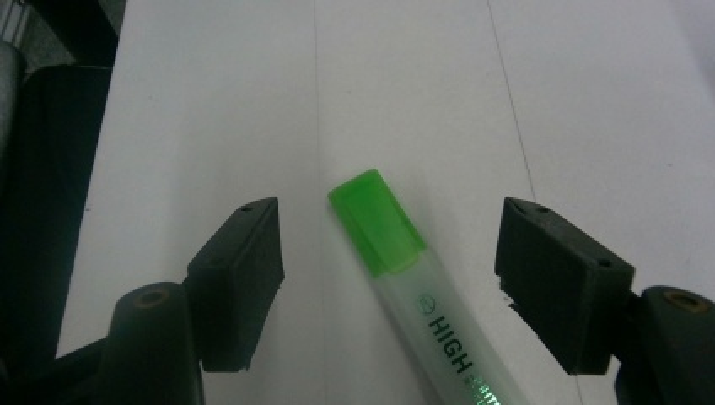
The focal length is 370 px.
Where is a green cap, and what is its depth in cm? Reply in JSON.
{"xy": [388, 242], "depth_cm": 13.8}
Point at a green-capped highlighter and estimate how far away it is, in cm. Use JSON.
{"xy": [466, 368], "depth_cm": 12.3}
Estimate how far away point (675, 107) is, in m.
0.17
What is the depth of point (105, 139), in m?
0.17
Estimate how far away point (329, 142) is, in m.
0.17
